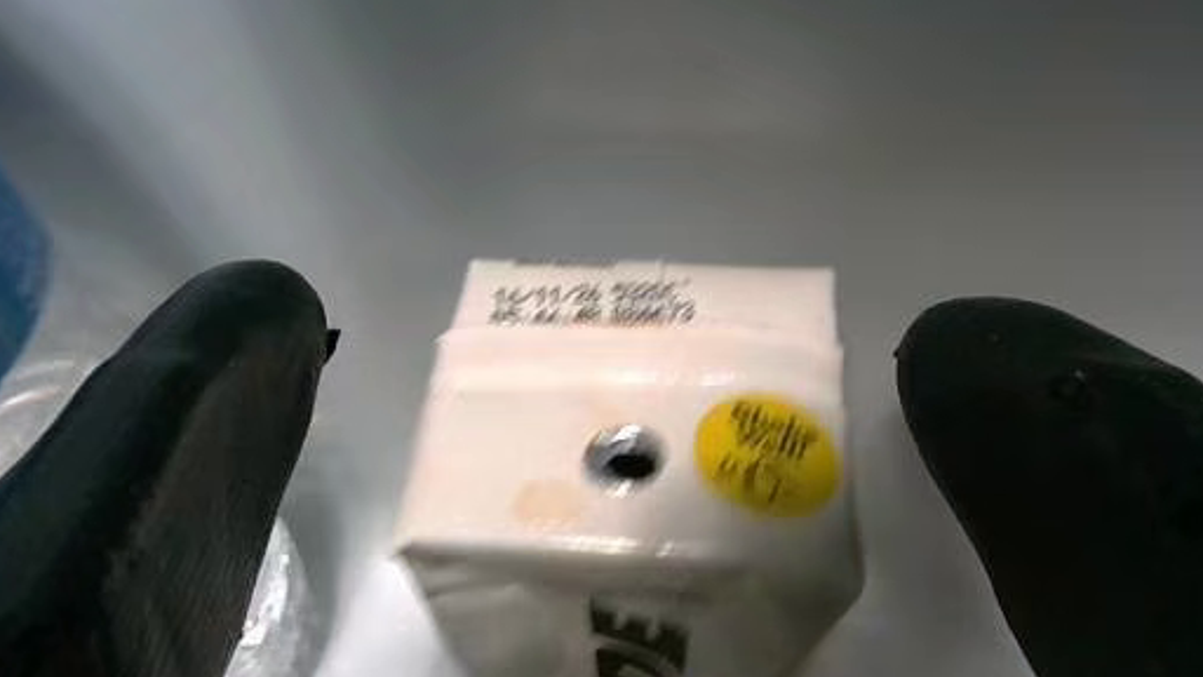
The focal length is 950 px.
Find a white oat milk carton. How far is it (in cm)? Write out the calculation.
Location: (628, 534)
Edge pixels: (400, 539), (856, 539)
Size in the image = 856 - 400 = 456 px
True size ≈ 3.8 cm
Depth = focal length × true size / size in the image = 950 × 3.8 / 456 = 7.9 cm
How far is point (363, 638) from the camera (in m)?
0.165
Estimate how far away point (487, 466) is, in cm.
8.3
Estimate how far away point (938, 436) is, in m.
0.095
